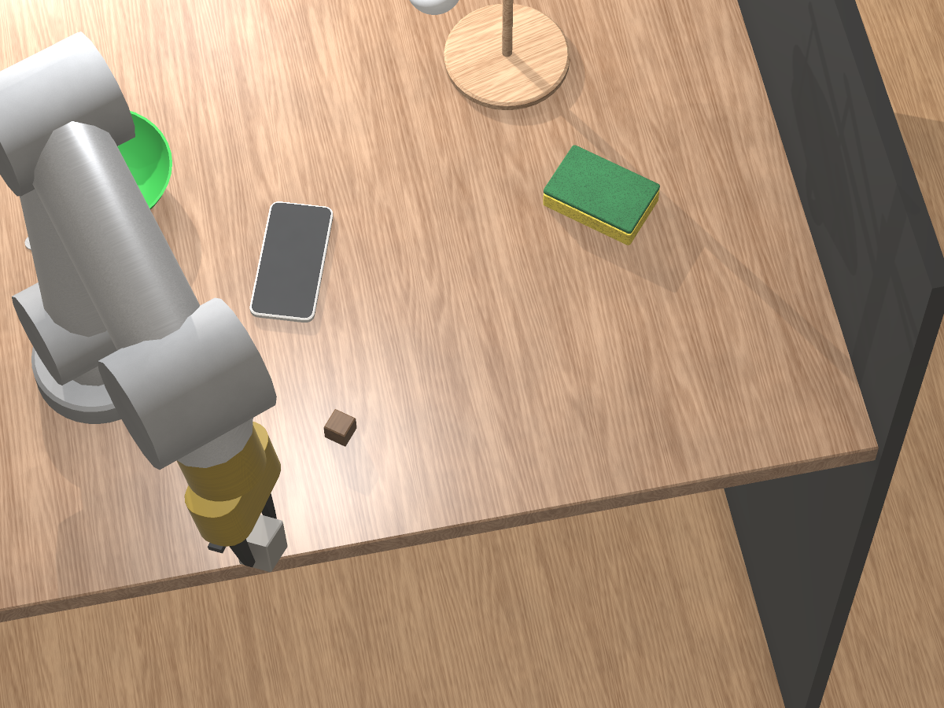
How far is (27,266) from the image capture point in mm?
2739

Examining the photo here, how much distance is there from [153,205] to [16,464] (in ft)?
1.047

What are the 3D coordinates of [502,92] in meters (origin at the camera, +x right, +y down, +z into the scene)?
(0.034, -0.293, 2.832)

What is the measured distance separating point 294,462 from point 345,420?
69mm

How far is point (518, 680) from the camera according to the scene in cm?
339.7

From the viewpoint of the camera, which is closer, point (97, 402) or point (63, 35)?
point (97, 402)

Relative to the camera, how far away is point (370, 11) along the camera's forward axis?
9.530ft

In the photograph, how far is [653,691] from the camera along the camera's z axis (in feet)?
11.115

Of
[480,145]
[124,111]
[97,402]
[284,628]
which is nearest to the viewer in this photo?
[124,111]

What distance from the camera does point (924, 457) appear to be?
3.558 m

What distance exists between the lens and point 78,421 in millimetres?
2640

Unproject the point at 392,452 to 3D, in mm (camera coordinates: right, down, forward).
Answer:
(-82, 103, 2627)

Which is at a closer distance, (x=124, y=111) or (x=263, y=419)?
(x=124, y=111)

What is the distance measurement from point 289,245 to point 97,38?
14.33 inches

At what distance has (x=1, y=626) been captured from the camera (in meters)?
3.438

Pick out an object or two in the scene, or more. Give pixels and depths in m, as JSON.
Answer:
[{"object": "sponge", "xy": [601, 194], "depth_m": 2.745}]

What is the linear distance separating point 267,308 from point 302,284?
4.8 cm

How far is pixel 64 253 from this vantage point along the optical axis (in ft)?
7.713
